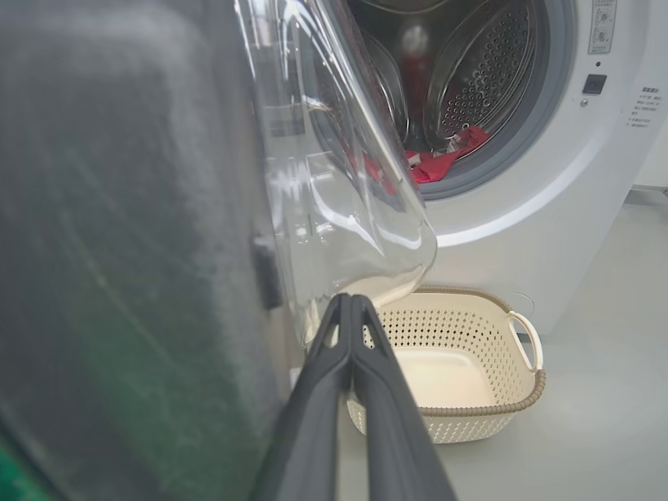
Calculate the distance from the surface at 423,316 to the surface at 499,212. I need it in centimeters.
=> It's about 19.8cm.
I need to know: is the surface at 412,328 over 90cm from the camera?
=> no
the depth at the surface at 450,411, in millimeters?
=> Roughly 428mm.
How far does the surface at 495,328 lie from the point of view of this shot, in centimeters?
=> Roughly 50.3cm.
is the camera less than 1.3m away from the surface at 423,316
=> yes
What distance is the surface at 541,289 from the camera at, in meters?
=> The camera is 0.478m from the surface at 541,289.
